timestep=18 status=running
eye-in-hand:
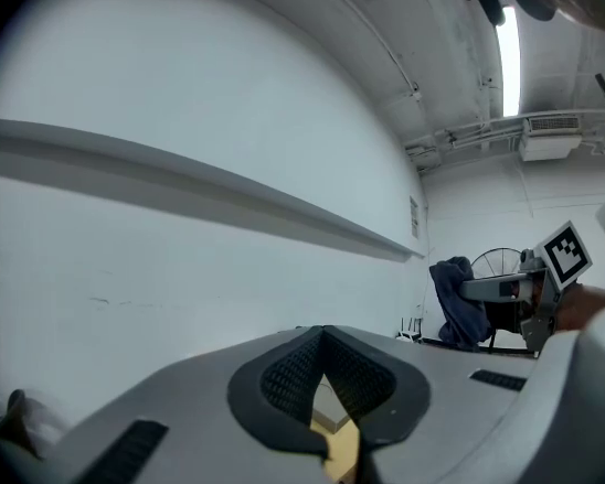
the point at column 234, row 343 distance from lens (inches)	25.6
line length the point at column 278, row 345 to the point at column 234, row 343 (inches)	29.4
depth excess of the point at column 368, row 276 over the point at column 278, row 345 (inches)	50.4
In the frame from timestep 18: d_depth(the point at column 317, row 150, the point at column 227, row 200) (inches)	5.8
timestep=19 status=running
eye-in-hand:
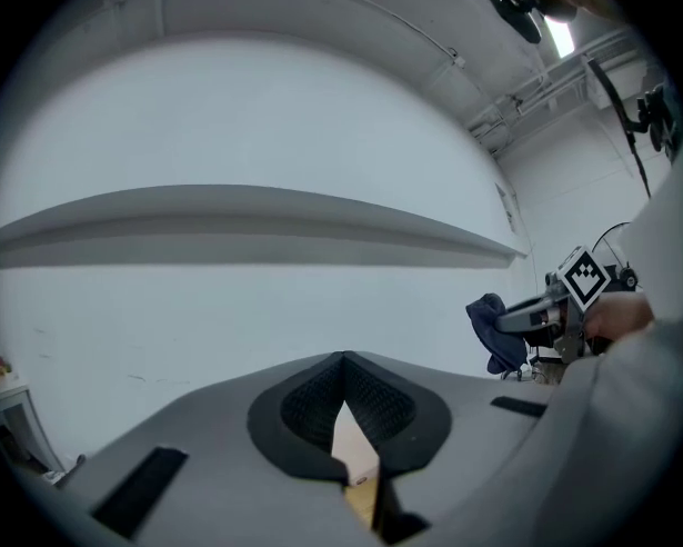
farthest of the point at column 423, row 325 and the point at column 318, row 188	point at column 423, row 325
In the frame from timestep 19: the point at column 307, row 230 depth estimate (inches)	21.6
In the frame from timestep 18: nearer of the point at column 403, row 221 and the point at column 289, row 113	point at column 289, row 113
